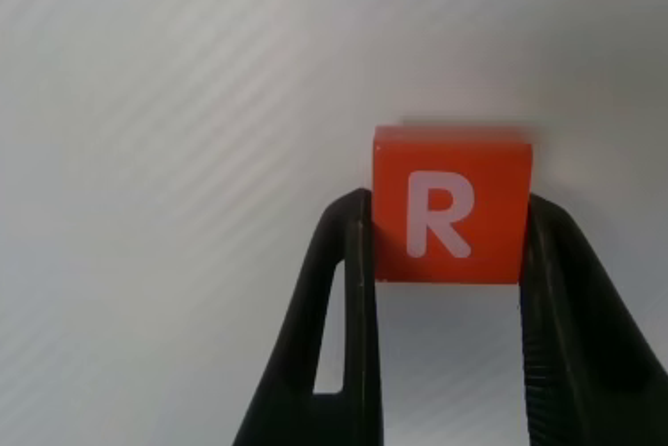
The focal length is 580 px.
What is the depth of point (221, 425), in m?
0.164
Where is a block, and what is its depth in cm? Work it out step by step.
Location: (448, 171)
Opposite edges: (373, 205), (526, 205)
Size in the image = 526 - 373 = 153 px
Real size ≈ 2.9 cm
Depth = focal length * real size / size in the image = 580 * 2.9 / 153 = 11.0 cm
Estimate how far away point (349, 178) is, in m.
0.136
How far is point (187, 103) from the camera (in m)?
0.130
